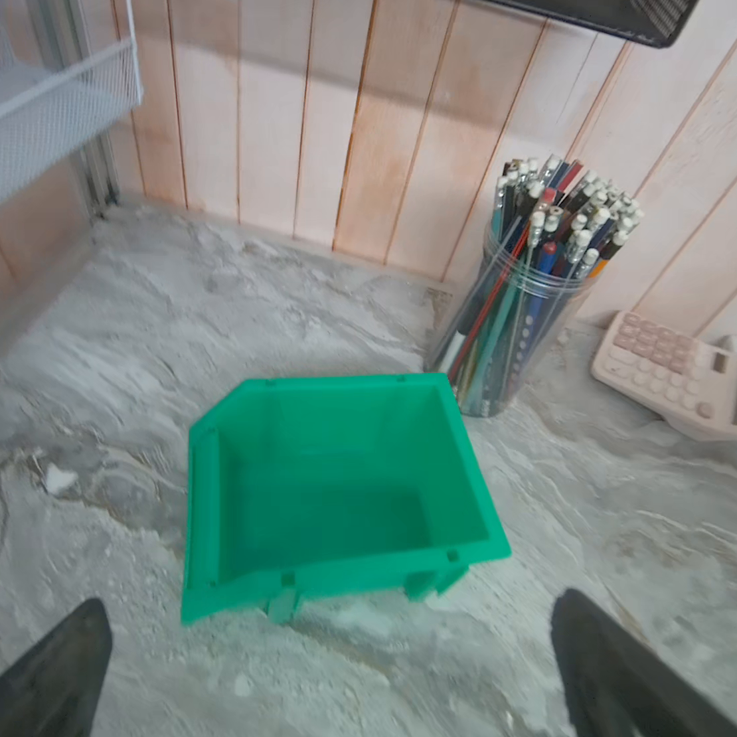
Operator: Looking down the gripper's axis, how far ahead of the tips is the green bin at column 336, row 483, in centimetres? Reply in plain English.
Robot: Something like 20.1 cm.
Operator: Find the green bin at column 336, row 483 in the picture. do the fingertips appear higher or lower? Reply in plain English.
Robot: In the picture, the fingertips appear lower than the green bin at column 336, row 483.
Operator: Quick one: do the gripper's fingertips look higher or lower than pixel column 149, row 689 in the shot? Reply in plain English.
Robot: The gripper's fingertips are higher in the shot.
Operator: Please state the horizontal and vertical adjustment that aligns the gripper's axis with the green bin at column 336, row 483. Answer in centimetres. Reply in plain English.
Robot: It's 0.2 cm right and 14.6 cm down in the gripper's frame.
